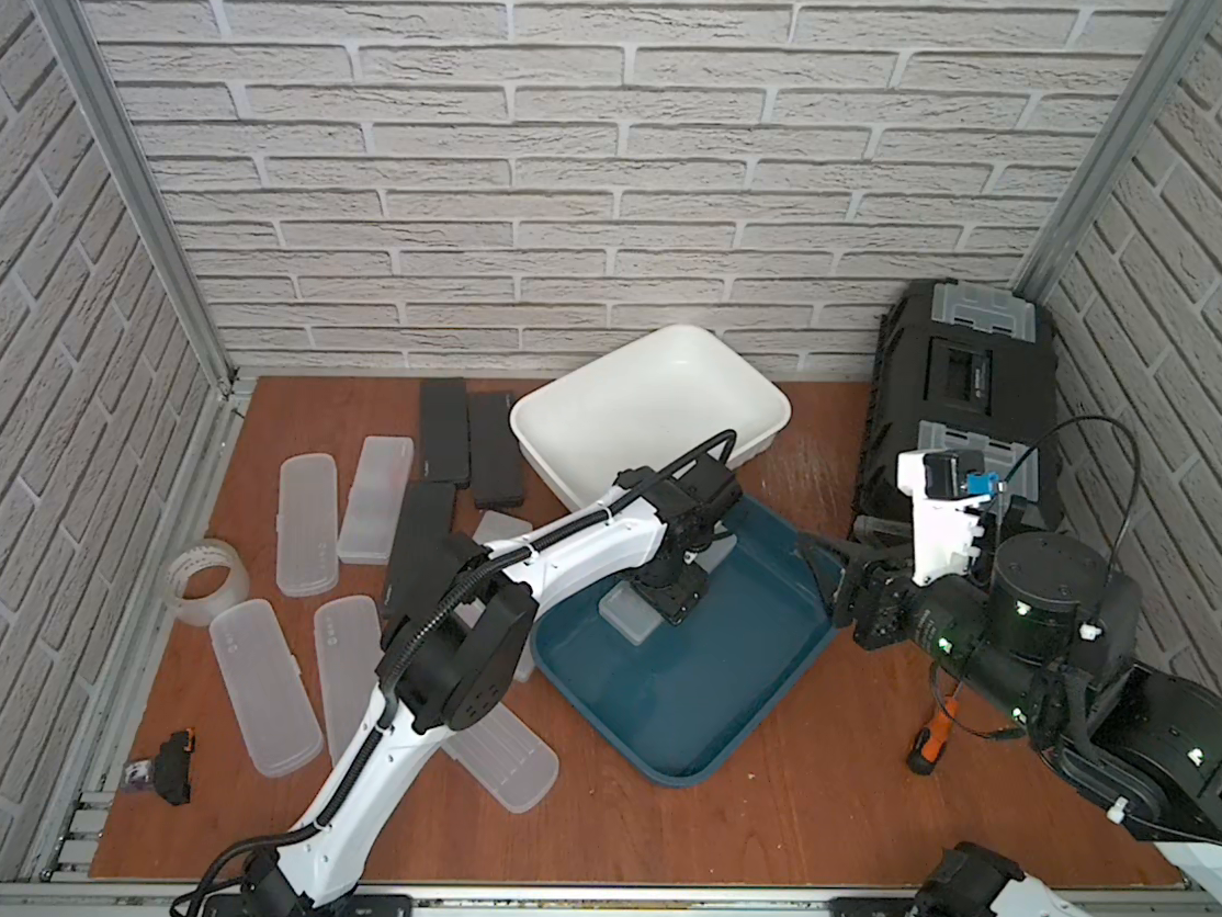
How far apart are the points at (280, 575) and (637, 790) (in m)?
0.51
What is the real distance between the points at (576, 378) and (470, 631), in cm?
58.2
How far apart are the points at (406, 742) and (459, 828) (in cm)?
27.9
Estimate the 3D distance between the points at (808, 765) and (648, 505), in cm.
38.0
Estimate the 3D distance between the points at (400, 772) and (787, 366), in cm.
90.5
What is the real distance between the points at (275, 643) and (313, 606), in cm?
5.9
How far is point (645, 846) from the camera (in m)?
0.82
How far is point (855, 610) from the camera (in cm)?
56.5
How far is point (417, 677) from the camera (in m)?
0.61
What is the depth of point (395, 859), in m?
0.81
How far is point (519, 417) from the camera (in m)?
1.10
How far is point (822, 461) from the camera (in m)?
1.14
